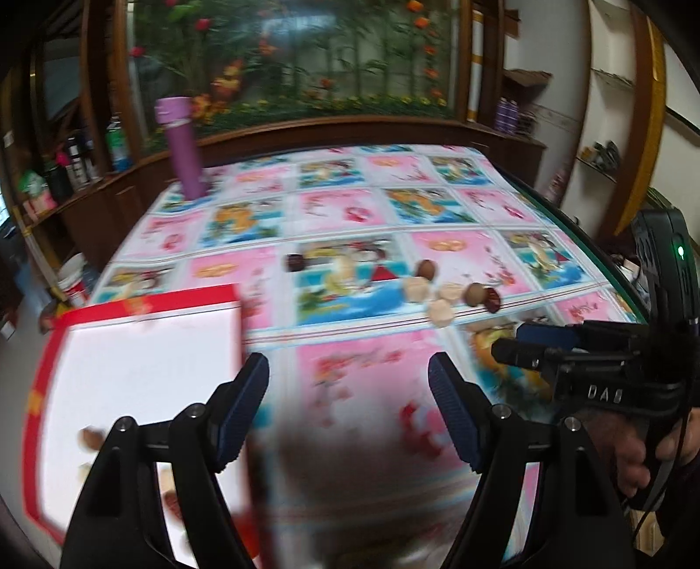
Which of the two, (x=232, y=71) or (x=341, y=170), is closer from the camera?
(x=341, y=170)

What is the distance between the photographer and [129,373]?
18.1cm

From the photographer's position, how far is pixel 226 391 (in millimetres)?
83

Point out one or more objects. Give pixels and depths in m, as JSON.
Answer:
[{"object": "red-rimmed white tray", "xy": [145, 304], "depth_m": 0.213}, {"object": "pink picture tablecloth", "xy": [372, 206], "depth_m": 0.393}, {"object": "purple flask", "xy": [182, 147], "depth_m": 0.382}]

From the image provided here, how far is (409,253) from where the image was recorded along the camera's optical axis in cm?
31.0

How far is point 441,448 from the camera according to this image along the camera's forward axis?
155mm

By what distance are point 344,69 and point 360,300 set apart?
1323 mm

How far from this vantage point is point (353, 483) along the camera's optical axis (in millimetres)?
141

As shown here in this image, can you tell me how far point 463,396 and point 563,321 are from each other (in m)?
0.25

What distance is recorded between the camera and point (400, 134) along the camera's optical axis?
1190 mm

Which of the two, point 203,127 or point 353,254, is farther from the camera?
point 203,127

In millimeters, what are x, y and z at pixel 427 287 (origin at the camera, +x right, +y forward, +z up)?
(76, 249, 1)

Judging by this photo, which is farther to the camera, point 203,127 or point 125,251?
point 203,127

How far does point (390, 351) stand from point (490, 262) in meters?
0.18

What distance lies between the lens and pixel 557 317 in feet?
0.76

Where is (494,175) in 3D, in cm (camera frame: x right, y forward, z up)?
(34.0, 51.4, 26.0)

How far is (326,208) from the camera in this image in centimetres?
38.9

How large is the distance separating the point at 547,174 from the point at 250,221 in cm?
174.6
